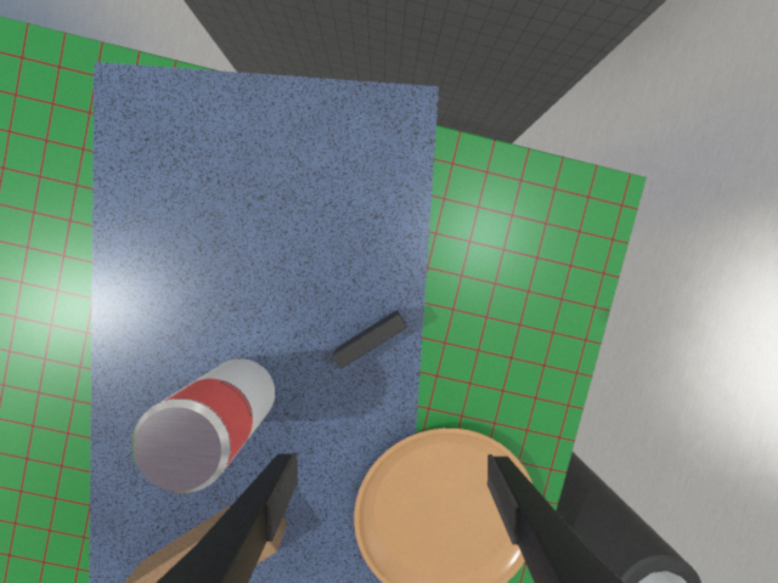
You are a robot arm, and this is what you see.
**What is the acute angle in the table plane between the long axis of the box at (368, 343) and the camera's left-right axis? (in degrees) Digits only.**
32

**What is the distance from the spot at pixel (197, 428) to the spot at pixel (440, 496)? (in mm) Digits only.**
250

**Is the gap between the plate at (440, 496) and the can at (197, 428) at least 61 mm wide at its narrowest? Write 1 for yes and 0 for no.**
1

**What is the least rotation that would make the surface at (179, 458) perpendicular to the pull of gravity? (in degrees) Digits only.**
0

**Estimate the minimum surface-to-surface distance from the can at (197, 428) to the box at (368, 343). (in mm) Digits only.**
68

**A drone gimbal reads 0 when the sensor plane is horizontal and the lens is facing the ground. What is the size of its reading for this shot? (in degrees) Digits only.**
4

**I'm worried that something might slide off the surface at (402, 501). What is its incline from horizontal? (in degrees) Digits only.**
0

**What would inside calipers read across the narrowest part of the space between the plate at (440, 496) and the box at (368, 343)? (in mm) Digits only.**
94

